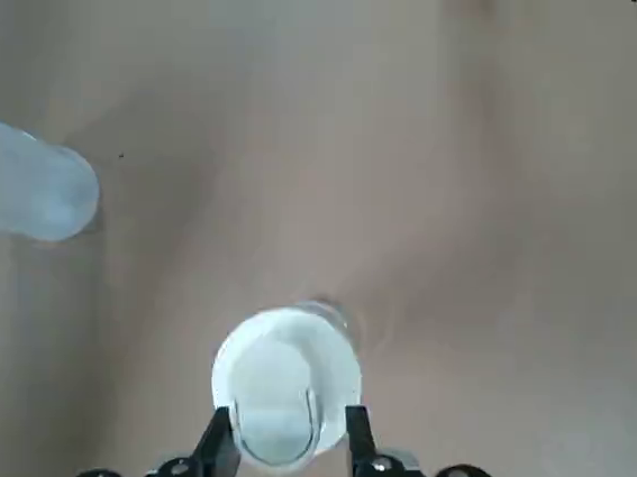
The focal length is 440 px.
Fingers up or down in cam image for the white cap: up
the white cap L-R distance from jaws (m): 0.003 to the left
